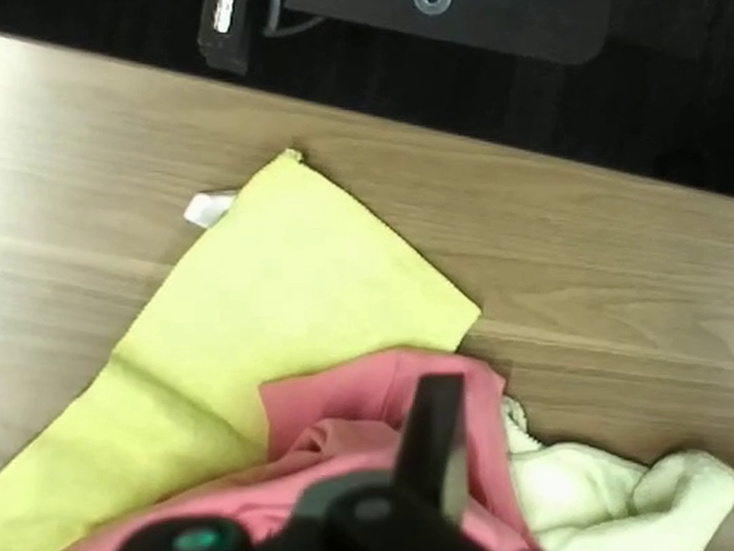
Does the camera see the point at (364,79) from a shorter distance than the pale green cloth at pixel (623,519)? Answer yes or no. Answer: No
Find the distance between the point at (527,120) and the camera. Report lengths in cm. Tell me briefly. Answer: The estimated depth of the point at (527,120) from the camera is 128.3 cm.
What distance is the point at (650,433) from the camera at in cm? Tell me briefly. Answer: The point at (650,433) has a depth from the camera of 63.8 cm.
